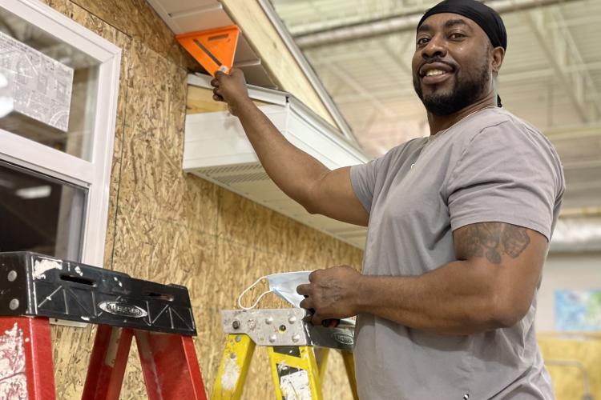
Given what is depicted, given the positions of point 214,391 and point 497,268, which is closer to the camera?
point 497,268

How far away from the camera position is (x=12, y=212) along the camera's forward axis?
20.1ft

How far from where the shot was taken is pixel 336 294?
176 cm

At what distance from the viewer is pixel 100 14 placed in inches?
114

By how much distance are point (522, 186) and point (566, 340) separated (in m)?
6.40

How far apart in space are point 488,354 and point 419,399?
0.63 feet

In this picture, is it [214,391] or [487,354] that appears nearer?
[487,354]

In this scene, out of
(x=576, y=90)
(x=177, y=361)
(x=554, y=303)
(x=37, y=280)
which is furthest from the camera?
(x=554, y=303)

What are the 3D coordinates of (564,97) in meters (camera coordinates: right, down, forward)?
(3.79, -1.48, 10.00)

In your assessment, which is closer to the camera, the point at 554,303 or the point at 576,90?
the point at 576,90

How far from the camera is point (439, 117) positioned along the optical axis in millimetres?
2014

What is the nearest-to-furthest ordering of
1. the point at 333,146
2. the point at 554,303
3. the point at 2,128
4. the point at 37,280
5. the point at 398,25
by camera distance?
1. the point at 37,280
2. the point at 2,128
3. the point at 333,146
4. the point at 398,25
5. the point at 554,303

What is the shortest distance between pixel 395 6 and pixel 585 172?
560cm

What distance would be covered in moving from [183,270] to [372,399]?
5.50 ft

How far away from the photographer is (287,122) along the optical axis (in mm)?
3129

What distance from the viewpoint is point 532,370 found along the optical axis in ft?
5.47

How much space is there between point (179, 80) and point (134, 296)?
182cm

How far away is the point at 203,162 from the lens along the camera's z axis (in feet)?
10.6

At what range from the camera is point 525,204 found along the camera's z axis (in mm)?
1538

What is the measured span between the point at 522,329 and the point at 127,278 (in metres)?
0.96

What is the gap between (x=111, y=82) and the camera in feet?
9.52

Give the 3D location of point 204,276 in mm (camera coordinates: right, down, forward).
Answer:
(-460, 368, 3348)

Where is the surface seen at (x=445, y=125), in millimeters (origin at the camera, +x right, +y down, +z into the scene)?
(418, -217, 2014)
